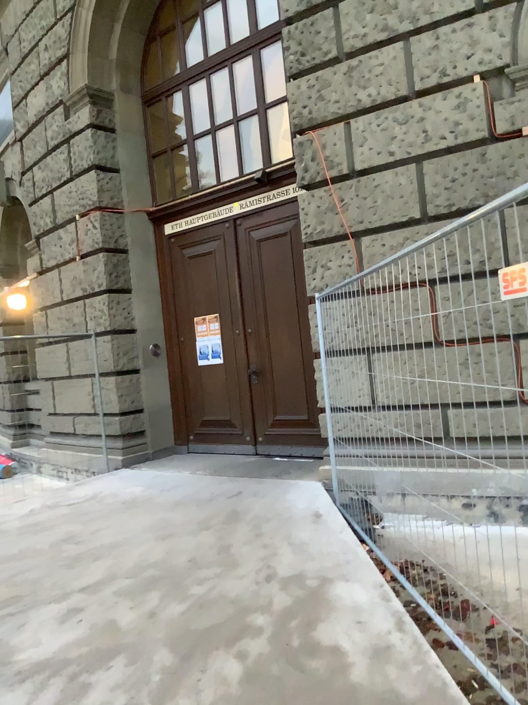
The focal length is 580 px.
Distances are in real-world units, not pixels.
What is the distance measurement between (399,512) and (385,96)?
348cm

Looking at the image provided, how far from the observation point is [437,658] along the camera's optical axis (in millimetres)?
2811

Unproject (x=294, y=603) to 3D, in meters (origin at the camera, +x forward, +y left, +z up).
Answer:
(3.10, -0.17, -1.37)

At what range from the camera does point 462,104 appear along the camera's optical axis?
181 inches

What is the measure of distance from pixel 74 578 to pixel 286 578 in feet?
4.45

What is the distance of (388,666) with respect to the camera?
8.14 ft

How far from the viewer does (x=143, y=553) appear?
4.00 meters

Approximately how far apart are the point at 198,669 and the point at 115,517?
8.02 feet

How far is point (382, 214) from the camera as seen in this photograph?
16.1ft

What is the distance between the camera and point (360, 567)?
3.44 m

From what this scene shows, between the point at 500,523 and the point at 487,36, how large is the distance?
12.8ft

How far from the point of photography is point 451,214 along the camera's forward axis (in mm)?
4594

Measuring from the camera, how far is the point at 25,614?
10.7 feet

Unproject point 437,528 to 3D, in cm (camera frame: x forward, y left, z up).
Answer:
(265, -79, -83)

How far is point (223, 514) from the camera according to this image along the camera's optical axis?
15.3 feet

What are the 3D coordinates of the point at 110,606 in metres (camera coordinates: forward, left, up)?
(3.25, 0.85, -1.45)
